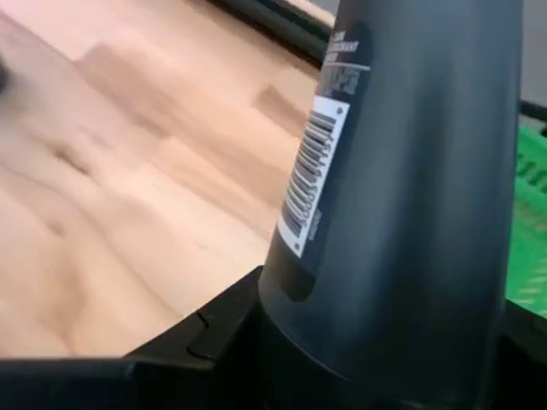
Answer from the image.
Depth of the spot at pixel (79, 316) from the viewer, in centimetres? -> 22.2 cm
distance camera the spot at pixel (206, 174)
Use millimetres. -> 247 mm
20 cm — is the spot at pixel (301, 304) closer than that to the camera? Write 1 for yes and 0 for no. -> 1
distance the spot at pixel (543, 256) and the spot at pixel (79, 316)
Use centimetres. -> 25.2 cm
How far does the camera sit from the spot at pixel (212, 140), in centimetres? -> 25.5 cm
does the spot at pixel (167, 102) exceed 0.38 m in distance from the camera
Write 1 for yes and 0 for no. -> 0
